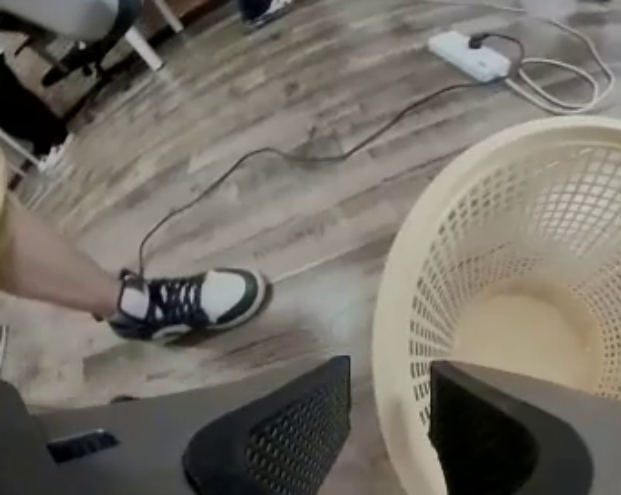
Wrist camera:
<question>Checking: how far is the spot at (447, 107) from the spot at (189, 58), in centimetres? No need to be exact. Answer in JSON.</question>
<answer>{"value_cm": 146}</answer>
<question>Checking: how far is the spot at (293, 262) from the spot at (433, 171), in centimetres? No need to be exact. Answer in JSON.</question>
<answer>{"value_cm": 29}</answer>
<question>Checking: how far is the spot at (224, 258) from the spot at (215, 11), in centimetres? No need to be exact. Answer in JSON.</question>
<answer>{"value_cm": 227}</answer>
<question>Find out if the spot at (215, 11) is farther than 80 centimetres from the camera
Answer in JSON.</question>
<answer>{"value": true}</answer>
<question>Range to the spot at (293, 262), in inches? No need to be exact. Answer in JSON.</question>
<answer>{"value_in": 19}</answer>
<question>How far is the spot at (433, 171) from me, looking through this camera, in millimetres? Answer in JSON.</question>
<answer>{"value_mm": 432}</answer>
